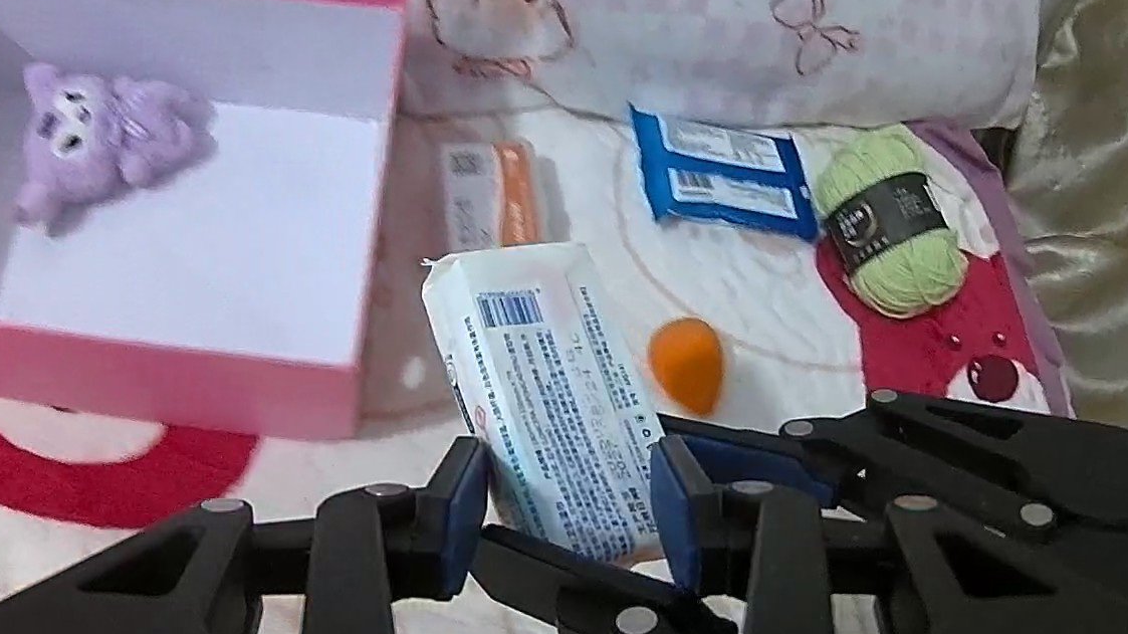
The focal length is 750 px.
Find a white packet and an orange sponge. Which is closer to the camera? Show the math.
White packet: at (544, 385), depth ~ 16.0 cm
Orange sponge: at (685, 362), depth ~ 38.5 cm
Comparison: 16.0 < 38.5
Answer: white packet
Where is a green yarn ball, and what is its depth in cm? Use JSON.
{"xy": [896, 226], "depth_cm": 42.5}
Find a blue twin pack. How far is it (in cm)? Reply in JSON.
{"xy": [724, 171], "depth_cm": 46.1}
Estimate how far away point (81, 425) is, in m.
0.315
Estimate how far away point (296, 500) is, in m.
0.330
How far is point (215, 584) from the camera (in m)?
0.072
